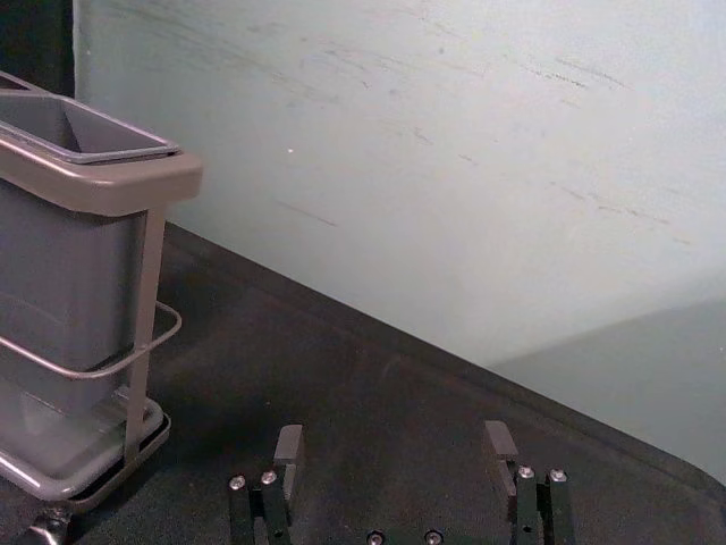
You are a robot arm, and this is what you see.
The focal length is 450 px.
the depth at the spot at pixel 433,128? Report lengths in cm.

Approximately 63 cm

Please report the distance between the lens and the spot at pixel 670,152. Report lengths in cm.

Approximately 56 cm

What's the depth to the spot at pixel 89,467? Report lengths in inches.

Approximately 8 in

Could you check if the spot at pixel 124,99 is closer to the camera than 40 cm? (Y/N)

N

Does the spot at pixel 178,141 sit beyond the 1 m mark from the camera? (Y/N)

N

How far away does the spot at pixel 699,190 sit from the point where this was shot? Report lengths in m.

Approximately 0.56 m

